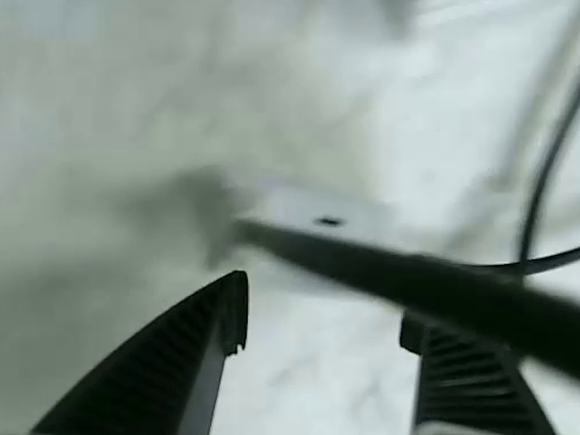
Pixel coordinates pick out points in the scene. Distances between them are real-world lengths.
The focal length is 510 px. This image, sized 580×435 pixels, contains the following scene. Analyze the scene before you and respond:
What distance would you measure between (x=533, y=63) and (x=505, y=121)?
0.02m

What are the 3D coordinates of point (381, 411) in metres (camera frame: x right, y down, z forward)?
(0.027, 0.058, 0.154)

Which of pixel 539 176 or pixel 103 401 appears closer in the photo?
pixel 103 401

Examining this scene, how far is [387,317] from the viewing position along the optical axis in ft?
0.50

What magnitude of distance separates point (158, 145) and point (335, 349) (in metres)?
0.08

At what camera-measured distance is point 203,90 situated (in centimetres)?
14.5

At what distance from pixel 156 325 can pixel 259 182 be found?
55 mm

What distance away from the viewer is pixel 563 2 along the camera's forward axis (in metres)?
0.15

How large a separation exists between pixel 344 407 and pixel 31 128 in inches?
4.75

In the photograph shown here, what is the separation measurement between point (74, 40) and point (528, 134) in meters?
0.13

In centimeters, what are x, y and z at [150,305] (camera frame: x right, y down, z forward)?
(-4.1, 2.6, 14.9)

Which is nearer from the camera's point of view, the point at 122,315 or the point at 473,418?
the point at 473,418

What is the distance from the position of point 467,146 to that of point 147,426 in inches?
4.44

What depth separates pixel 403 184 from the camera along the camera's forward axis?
0.15m

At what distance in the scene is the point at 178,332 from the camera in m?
0.11

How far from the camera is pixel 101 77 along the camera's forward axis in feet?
0.47

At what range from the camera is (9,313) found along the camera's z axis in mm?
149

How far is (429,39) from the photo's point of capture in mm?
146

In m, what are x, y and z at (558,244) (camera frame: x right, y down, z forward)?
(0.078, 0.008, 0.151)

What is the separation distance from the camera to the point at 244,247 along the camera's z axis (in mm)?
149

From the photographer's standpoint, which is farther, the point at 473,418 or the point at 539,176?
the point at 539,176
